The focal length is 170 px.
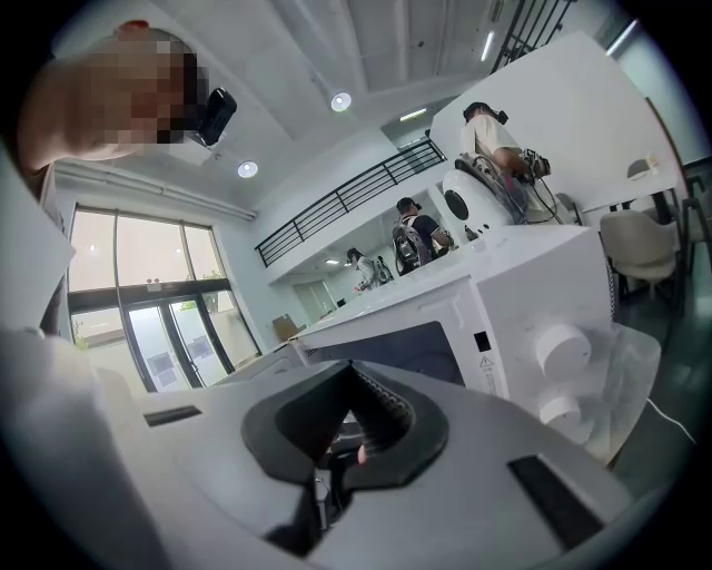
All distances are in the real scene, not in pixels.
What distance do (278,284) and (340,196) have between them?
3011 mm

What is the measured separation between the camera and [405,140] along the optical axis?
3.49 m

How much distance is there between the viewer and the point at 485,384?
0.440ft

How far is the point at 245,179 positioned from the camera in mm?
3722

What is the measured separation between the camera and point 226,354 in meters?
2.77

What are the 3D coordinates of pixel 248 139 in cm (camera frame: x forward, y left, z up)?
(278.0, 241.4, 324.6)

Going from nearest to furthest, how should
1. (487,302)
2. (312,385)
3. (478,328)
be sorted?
(312,385), (487,302), (478,328)

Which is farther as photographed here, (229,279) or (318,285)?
(318,285)

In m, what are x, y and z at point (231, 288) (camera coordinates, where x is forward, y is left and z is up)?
(3.584, 2.983, -0.180)

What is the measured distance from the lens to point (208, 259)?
3297mm

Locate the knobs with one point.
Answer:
[563, 351]

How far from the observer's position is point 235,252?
12.377 feet

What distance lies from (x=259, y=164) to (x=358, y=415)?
17.432ft

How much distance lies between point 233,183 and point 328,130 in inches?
113.84

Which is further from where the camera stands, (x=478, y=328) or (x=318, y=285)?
(x=318, y=285)

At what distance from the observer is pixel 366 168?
351.6cm

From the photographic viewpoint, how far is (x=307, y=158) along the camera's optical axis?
3683 millimetres

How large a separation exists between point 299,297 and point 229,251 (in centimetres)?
249.0
